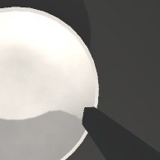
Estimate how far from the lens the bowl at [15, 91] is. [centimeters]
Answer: 18.5 cm
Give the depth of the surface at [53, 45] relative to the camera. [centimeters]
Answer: 18.9 cm
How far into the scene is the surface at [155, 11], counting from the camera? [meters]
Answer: 0.251 m
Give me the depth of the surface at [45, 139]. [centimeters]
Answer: 19.4 cm
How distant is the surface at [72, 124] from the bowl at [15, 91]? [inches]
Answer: 2.0 in
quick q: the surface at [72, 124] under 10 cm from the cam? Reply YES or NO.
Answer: NO
